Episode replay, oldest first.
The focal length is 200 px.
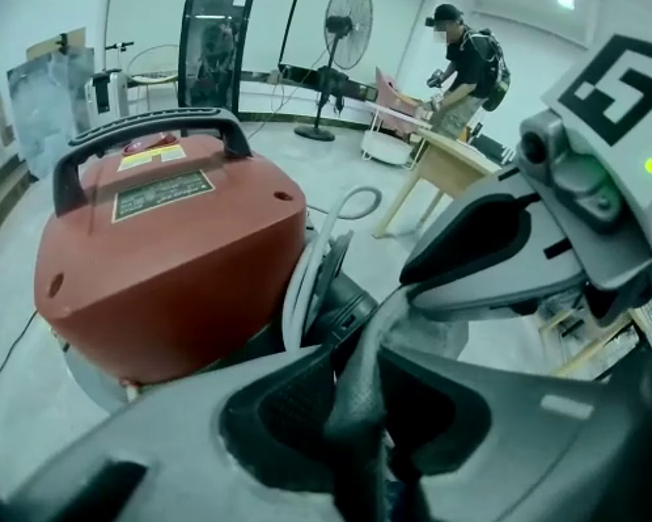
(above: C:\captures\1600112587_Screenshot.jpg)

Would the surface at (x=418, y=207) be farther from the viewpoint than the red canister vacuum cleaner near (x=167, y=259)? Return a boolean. true
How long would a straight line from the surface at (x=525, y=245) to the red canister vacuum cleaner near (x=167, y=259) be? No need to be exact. approx. 0.16 m
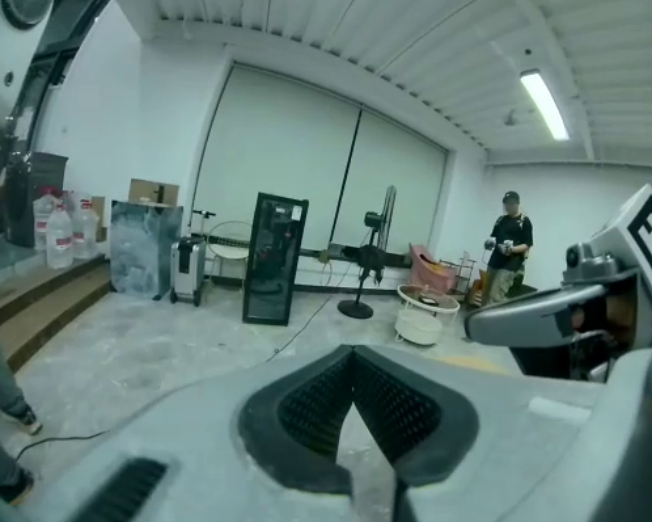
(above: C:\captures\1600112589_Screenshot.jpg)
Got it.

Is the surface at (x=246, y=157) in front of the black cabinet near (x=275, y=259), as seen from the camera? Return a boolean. false
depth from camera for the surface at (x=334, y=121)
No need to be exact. approx. 2.27 m
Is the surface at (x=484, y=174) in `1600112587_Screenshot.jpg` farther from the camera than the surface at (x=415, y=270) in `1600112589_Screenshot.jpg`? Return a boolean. false
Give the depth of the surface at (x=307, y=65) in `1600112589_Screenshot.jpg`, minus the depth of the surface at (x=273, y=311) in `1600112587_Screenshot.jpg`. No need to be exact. 1.64 m
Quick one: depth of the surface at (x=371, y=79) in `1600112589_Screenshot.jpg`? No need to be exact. approx. 1.95 m
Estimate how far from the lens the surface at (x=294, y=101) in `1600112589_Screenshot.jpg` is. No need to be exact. approx. 2.07 m
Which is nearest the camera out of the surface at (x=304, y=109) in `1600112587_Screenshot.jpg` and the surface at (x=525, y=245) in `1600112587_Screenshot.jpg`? the surface at (x=525, y=245) in `1600112587_Screenshot.jpg`
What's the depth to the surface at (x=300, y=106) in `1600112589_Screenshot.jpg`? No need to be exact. approx. 2.11 m
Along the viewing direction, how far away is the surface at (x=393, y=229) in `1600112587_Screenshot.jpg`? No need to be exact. approx. 0.91 m
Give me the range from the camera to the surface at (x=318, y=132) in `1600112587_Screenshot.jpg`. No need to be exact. approx. 1.79 m
